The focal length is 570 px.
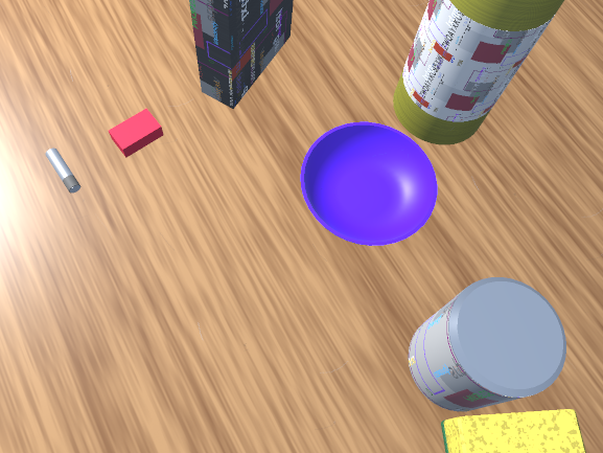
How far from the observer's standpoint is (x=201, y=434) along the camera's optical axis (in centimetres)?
42.3

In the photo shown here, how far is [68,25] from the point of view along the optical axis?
55.2cm

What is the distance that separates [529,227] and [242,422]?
0.966 feet

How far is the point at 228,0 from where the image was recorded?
0.402 m

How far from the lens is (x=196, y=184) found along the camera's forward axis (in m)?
0.498

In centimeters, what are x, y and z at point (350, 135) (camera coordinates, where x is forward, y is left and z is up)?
(50.6, -4.4, 8.1)

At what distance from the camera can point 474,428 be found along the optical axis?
40.1cm

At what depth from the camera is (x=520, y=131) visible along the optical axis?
0.546 m

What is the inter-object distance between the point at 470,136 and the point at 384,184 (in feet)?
0.340

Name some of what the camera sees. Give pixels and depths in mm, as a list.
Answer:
- battery [63, 171]: 482 mm
- can [488, 346]: 352 mm

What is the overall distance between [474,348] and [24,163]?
1.300 ft

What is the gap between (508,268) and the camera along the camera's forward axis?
49.2cm

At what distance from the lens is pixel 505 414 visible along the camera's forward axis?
1.334 feet

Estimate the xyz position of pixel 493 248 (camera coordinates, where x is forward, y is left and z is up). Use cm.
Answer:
(49.7, -16.6, -1.8)
